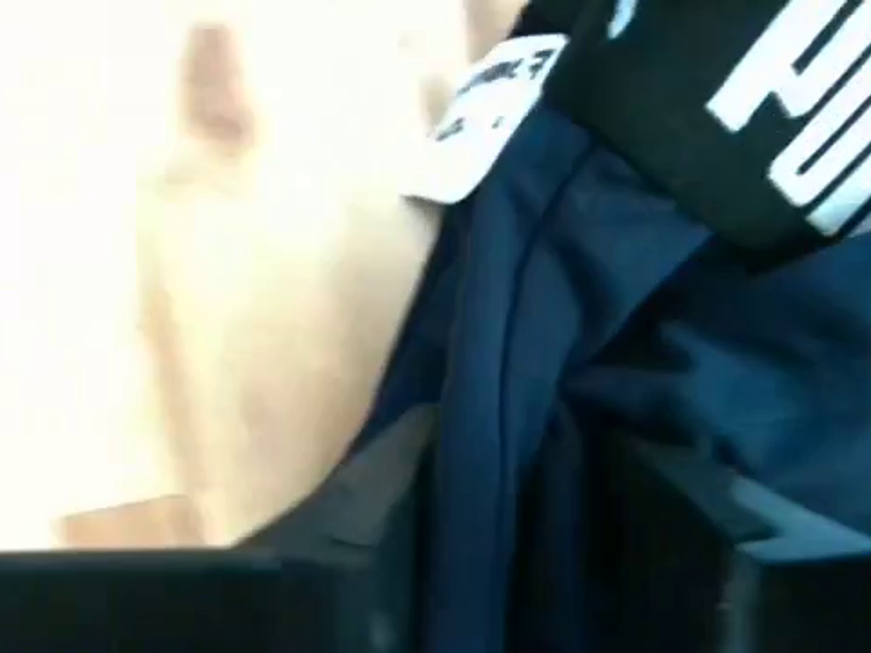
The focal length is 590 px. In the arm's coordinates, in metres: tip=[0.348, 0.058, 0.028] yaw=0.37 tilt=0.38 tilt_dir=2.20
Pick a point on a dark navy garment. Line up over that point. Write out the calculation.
Dark navy garment: pixel (746, 399)
Going straight down, the gripper lands at: (517, 429)
Error right in the picture ≈ 0.040 m
Error up in the picture ≈ 0.007 m
Picture right, in the arm's axes = (cos(yaw), sin(yaw)) = (cos(0.37), sin(0.37)) = (0.932, 0.362)
Picture up, in the arm's axes = (-sin(yaw), cos(yaw)) = (-0.362, 0.932)
Move = error right · picture right + error up · picture up = 0.040 · (0.932, 0.362) + 0.007 · (-0.362, 0.932) = (0.035, 0.021) m
New position = tip + move = (0.348, 0.058) + (0.035, 0.021) = (0.383, 0.079) m
Length of the move = √(0.035² + 0.021²) = 0.041 m
Lined up before the move (within 0.02 m)? 0.041 ≥ 0.02, so no
